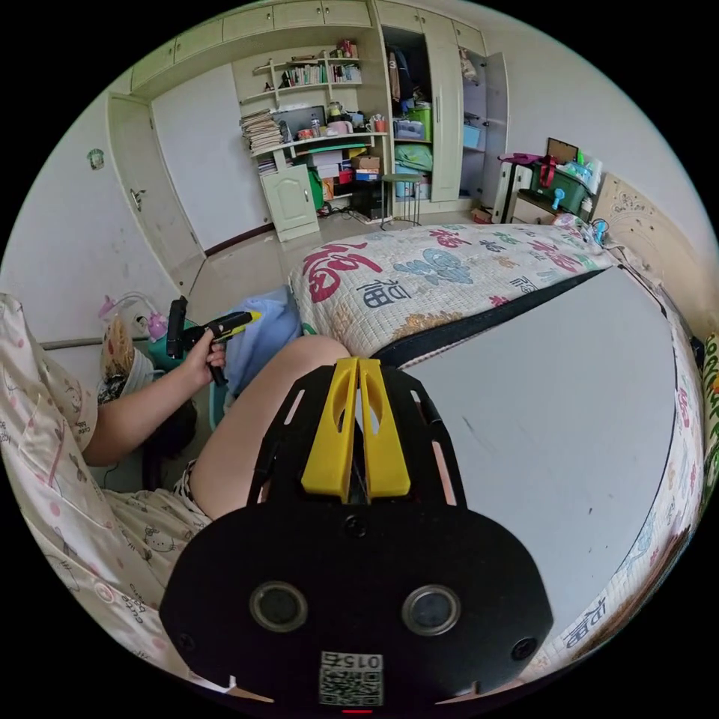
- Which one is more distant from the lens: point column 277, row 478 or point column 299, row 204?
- Point column 299, row 204
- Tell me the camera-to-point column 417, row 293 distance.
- 34.8 cm
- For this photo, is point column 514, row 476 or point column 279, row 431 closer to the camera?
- Point column 279, row 431
